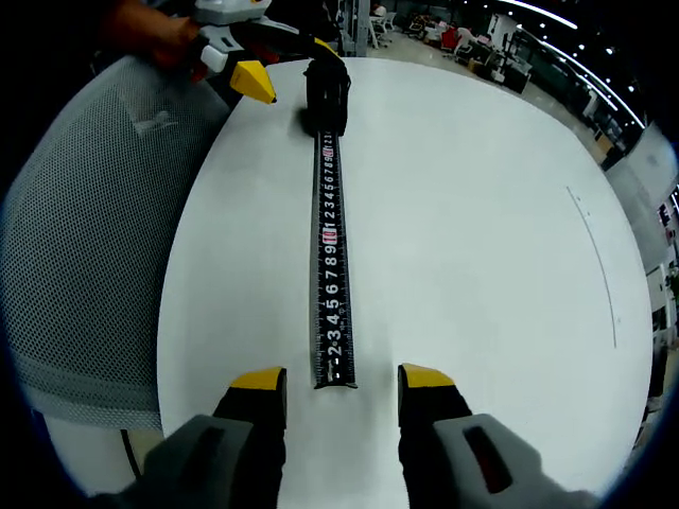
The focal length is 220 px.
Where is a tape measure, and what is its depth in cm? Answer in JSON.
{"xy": [333, 354], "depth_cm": 12.8}
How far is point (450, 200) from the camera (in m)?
0.196
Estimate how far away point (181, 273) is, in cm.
16.3
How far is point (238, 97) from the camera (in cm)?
28.8
